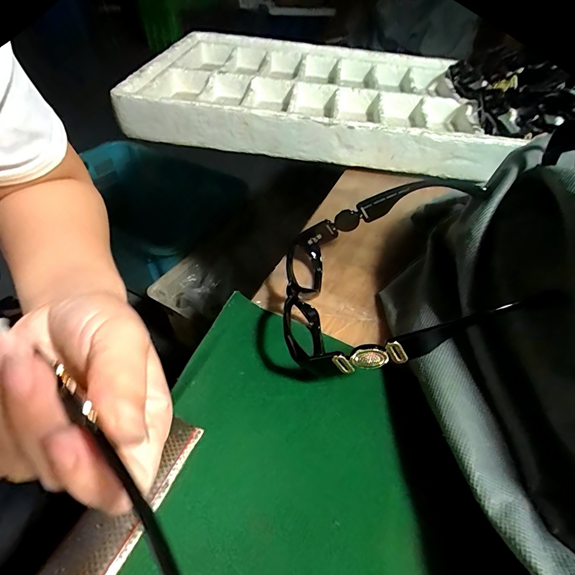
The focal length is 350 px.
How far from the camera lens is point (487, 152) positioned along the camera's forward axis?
16.73 inches

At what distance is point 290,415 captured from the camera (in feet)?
0.744

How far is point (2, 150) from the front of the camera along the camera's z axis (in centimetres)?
22.5

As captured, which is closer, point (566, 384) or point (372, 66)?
point (566, 384)

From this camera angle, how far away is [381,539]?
0.186m

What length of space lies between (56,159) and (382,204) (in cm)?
25.4

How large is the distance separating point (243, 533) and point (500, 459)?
0.142 m

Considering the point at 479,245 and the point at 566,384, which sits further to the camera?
the point at 479,245

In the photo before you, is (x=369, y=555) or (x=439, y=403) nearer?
(x=369, y=555)

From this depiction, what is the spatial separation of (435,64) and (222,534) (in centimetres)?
74.3

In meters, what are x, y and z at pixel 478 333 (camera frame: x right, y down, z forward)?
(0.118, 0.028, 0.215)

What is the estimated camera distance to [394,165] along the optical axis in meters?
0.438

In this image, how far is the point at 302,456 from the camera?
0.211 m

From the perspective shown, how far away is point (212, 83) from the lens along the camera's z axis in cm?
52.6

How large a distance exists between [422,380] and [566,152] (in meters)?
0.189

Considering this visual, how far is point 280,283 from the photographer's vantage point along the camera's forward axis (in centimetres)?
31.2

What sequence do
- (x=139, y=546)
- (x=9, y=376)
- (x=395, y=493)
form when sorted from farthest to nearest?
(x=395, y=493), (x=139, y=546), (x=9, y=376)

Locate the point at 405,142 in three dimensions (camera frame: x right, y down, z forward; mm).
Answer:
(139, -170, 409)

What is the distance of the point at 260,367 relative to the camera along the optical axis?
9.85 inches

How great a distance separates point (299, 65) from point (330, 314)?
521mm

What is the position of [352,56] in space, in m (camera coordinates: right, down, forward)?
(0.109, -0.384, 0.580)

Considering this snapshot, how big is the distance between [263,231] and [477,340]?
3.056 ft

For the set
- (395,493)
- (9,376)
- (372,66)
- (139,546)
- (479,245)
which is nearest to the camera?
(9,376)
